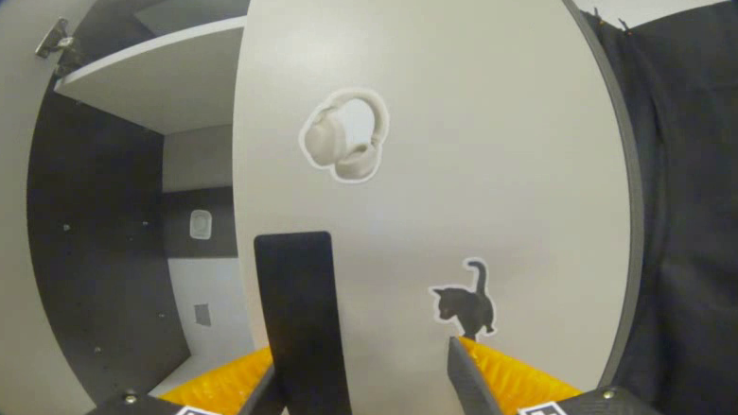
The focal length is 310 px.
the black vertical handle at (307, 344) distance from lens: 0.112 metres.
real distance the headphone sticker at (344, 136) to pixel (503, 1): 0.161 metres.
d(the black cat sticker at (465, 306), the black vertical handle at (307, 344)): 0.077 metres.
the headphone sticker at (344, 136) depth value: 0.131 metres.
measured depth of the white shelf at (160, 75): 0.203 metres.
nearer the camera, the black cat sticker at (465, 306) or pixel (536, 413): Pixel (536, 413).
pixel (364, 137) distance from lens: 0.132 metres.
